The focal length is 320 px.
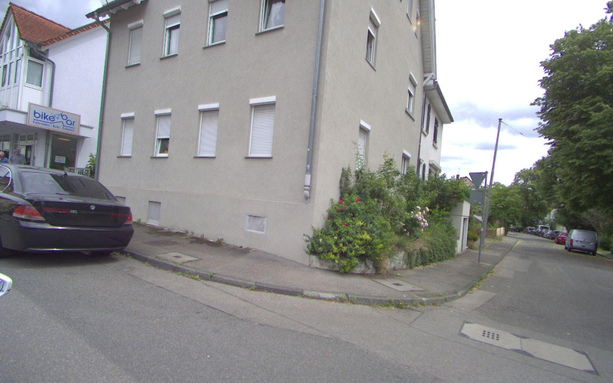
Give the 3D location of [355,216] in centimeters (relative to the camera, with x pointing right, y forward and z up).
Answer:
(105, 699, -36)

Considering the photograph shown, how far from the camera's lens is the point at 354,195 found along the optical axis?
714 centimetres

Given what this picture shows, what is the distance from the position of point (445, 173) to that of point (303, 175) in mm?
10564

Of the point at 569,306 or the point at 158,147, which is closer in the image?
the point at 569,306

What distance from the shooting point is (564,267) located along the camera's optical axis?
1390 cm

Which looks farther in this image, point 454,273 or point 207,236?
point 454,273

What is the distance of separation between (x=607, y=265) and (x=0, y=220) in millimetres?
25386

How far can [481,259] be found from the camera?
13.2m

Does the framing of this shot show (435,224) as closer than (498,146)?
Yes

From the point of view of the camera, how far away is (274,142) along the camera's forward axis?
7316mm

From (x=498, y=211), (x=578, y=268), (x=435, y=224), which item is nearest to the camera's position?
(x=435, y=224)

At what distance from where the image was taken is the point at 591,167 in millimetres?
19830

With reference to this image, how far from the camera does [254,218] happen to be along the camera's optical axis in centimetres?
751

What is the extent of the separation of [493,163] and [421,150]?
31.1 feet

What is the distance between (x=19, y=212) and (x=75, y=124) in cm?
1312

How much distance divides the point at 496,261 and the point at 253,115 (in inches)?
484

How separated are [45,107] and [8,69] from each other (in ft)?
12.5

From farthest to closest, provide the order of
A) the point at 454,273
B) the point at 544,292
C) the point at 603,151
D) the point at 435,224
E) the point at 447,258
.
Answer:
the point at 603,151
the point at 435,224
the point at 447,258
the point at 454,273
the point at 544,292

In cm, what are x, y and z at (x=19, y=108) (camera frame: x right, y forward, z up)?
(-1289, 1407, 392)

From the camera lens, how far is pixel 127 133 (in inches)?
421

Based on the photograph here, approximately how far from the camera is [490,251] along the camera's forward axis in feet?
61.2

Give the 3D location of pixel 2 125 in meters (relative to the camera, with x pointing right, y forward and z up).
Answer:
(-14.02, 14.47, 3.28)

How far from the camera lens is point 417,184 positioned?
408 inches
